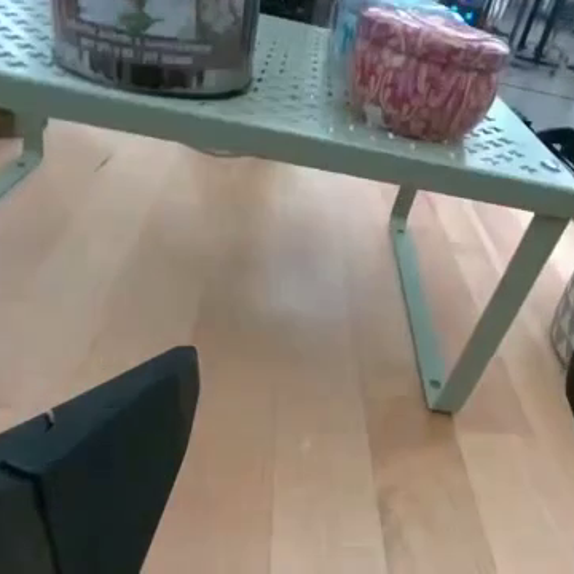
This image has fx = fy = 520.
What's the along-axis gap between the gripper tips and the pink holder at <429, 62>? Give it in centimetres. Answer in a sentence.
Moving straight along its axis, the tool tip reaches the level of the pink holder at <429, 62> after 10.7 centimetres.
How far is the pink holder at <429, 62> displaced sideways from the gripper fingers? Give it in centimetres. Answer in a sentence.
I need to move sideways to line up with the pink holder at <429, 62>, and the move is 2.1 centimetres to the right.
